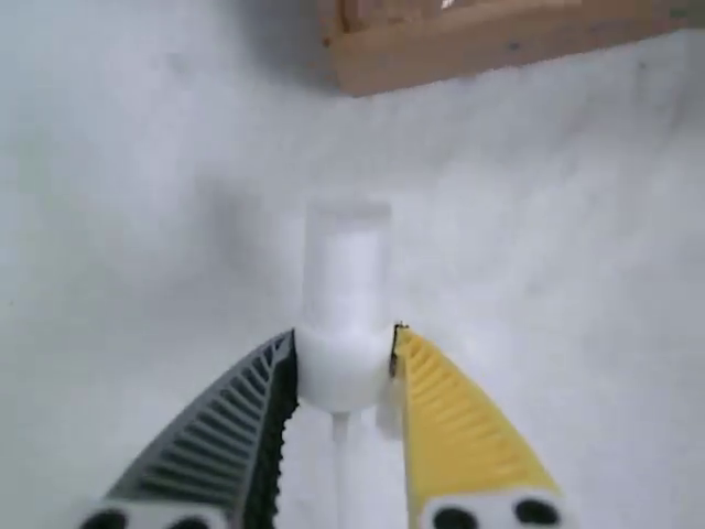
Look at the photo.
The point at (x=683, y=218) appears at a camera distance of 16 cm.
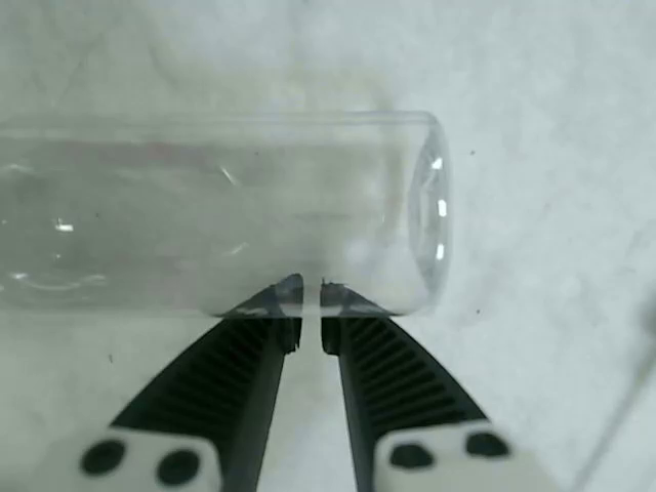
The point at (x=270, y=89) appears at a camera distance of 11 cm.
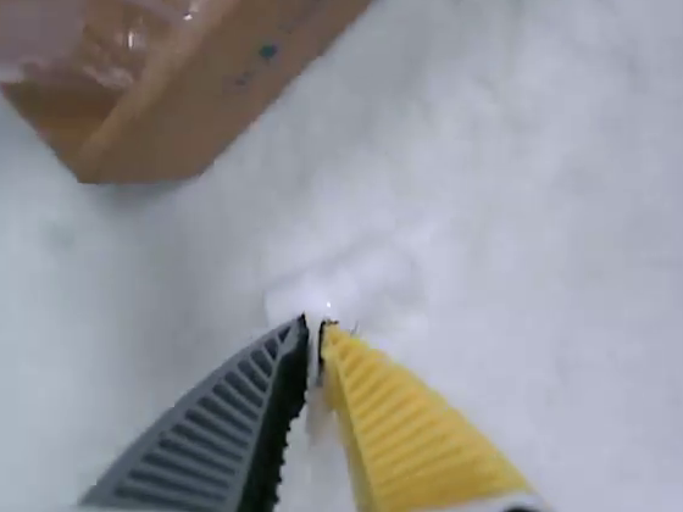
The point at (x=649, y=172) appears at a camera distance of 14 cm.
